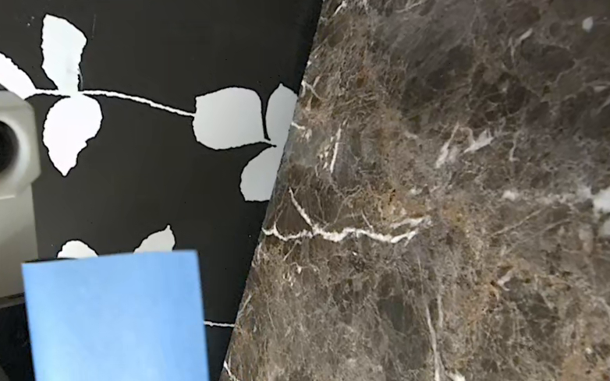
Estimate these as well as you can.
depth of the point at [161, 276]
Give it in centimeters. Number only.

9

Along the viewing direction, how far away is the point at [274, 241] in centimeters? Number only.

59

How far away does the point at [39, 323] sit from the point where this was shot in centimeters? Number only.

10

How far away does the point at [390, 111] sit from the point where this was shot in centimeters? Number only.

44

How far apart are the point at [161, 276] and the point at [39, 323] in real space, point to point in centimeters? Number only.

3

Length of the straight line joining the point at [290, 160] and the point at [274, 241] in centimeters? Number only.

8

